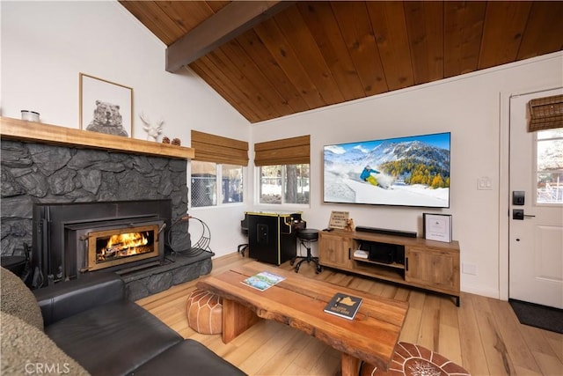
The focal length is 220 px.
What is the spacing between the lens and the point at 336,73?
8.95ft

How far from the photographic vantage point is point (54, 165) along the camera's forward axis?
2.05m

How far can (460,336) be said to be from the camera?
1.70 meters

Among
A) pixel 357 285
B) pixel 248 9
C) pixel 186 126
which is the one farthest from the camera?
pixel 186 126

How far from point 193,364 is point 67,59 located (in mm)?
2916

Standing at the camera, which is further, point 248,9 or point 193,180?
point 193,180

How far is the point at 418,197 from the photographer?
2514 millimetres

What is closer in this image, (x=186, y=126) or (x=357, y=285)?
(x=357, y=285)

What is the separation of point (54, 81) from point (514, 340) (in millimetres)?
4486

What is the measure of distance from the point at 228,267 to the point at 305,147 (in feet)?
7.04

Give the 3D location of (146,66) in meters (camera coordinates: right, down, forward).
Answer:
(-1.68, -1.51, 2.73)

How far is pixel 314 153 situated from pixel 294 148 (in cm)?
38

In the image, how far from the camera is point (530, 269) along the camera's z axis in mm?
2129

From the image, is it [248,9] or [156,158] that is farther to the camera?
[156,158]

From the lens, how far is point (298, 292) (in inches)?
59.1

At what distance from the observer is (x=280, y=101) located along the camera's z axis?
3.43 meters

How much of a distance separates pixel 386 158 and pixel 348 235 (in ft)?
3.48

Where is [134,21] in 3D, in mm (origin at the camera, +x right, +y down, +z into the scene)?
(-1759, -1985, 2623)

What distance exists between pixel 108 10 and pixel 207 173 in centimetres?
216

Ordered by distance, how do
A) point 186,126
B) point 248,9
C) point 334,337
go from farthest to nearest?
1. point 186,126
2. point 248,9
3. point 334,337

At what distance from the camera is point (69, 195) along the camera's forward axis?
2.12 m

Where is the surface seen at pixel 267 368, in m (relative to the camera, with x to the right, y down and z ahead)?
(-0.09, 1.17, 1.42)

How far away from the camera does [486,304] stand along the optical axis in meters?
2.15
